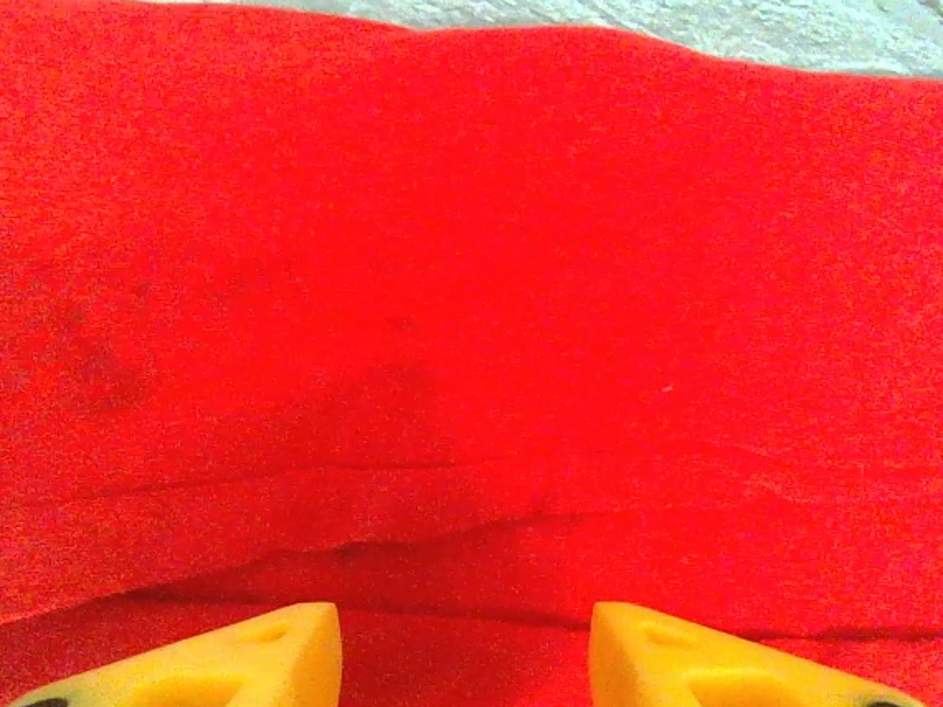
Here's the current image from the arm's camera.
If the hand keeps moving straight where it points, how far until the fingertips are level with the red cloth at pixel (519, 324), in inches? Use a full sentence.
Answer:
Along the gripper's pointing direction, the red cloth at pixel (519, 324) lies ahead of the fingertips by 2.0 inches.
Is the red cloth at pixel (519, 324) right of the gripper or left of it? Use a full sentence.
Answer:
The side of the gripper that the red cloth at pixel (519, 324) is on is the right.
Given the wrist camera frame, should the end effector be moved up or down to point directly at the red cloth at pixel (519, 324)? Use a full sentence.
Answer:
As shown by the wrist cam, the gripper reaches the red cloth at pixel (519, 324) in aim by moving up.
